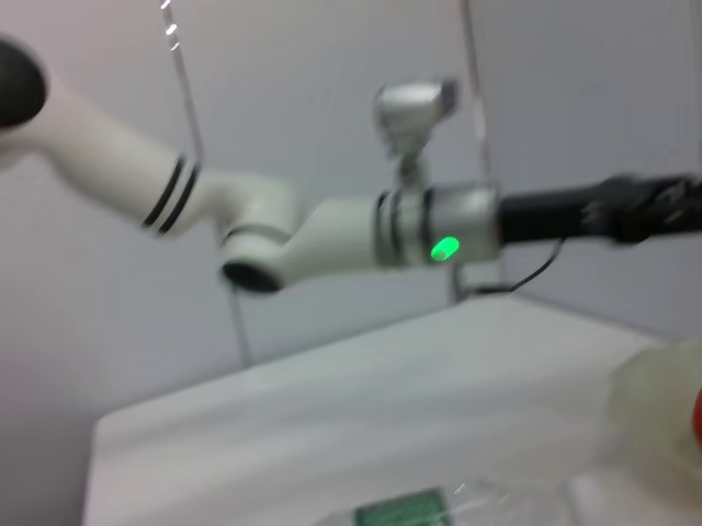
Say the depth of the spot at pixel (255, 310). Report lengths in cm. 89.7 cm
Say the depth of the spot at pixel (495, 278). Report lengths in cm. 102.9 cm
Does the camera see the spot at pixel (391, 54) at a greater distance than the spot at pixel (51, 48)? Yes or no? yes
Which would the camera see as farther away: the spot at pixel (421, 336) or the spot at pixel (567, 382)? the spot at pixel (421, 336)
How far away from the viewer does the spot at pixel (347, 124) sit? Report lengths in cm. 90.1 cm
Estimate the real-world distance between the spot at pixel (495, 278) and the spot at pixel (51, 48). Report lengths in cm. 67.6 cm
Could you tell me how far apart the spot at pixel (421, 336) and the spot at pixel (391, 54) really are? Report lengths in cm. 38.6 cm
